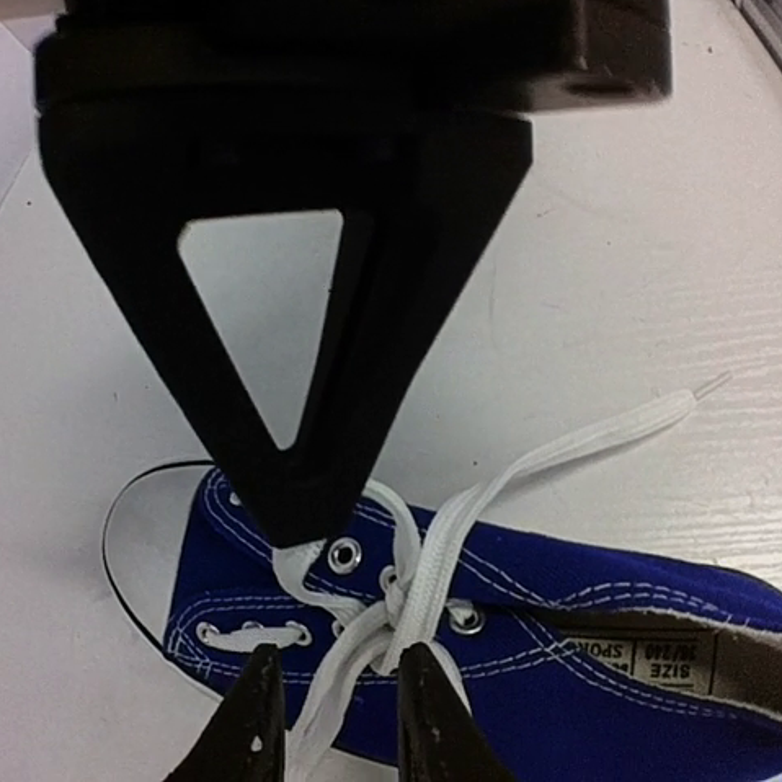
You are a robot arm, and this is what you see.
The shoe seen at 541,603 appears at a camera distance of 11.0 centimetres.
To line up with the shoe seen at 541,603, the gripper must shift right.
